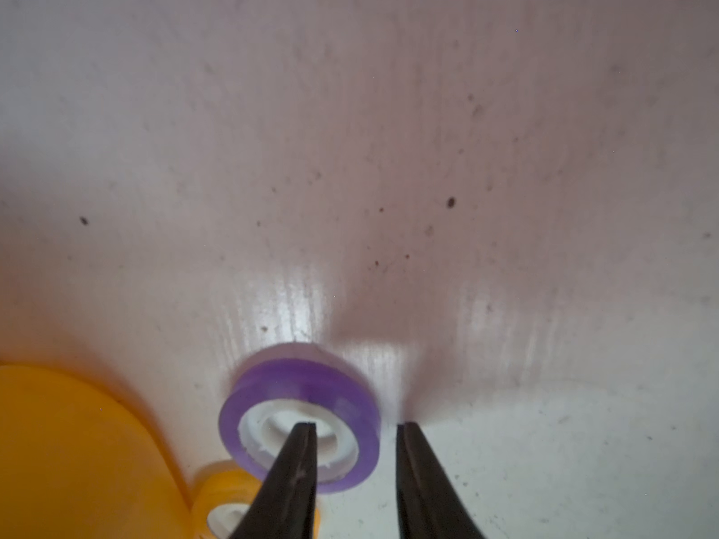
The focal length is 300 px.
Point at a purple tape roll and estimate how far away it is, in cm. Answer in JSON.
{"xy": [300, 387], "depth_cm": 9.0}
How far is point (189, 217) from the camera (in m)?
0.077
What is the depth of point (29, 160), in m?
0.074
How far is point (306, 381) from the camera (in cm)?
9.0
